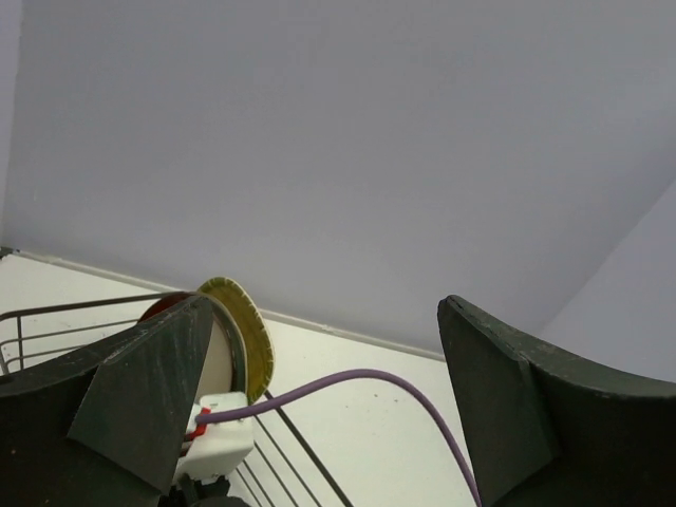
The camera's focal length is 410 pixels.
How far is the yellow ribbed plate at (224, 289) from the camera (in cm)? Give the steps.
Real span: about 14.9 cm
Edges: (218, 278), (268, 386)
Apparent span = sqrt((268 - 218)^2 + (386 - 278)^2) = 119 px
Distance = focal length * real span / apparent span = 410 * 14.9 / 119 = 51.3 cm
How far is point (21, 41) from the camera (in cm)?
55.0
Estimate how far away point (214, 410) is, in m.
0.297
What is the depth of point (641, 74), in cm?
73.2
